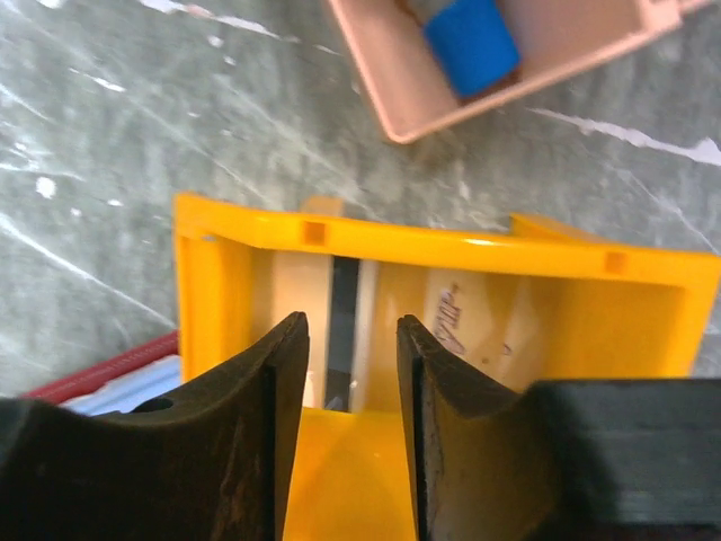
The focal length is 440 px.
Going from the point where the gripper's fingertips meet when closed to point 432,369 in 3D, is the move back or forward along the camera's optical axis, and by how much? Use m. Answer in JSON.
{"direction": "back", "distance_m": 0.057}

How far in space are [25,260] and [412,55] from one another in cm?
19.3

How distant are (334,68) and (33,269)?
6.37 inches

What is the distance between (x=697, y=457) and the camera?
0.031 metres

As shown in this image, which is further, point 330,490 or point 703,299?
point 330,490

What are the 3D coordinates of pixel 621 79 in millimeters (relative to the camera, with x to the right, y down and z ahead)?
(110, -82, 191)

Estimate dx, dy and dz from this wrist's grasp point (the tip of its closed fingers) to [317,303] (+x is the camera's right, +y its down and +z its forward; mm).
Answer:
(-21, 0, 58)

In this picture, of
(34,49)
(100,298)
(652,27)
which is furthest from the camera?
(100,298)

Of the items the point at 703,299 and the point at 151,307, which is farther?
the point at 151,307

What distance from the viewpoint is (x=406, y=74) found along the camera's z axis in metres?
0.184

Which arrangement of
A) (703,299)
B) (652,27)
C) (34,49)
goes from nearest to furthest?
(652,27), (703,299), (34,49)

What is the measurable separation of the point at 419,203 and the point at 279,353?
4.46 inches

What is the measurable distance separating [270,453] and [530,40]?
0.157m

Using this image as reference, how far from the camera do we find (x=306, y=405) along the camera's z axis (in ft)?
0.718

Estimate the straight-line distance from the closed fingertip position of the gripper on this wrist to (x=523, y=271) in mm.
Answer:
55

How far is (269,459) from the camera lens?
95 mm

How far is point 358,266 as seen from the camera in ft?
0.664

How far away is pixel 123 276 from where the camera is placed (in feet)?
0.662

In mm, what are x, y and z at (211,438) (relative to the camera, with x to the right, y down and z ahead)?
(-22, 24, 60)

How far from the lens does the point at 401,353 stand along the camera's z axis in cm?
12.8

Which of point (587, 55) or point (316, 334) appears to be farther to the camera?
point (316, 334)

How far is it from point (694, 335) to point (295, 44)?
0.179 meters

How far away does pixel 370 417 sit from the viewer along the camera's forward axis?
0.221 meters

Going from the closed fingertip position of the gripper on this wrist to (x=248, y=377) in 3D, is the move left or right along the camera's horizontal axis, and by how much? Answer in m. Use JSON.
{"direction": "left", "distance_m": 0.021}

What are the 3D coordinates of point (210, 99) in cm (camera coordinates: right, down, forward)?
(-6.7, -7.0, 18.5)

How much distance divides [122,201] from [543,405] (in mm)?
203

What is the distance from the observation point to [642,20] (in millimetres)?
104
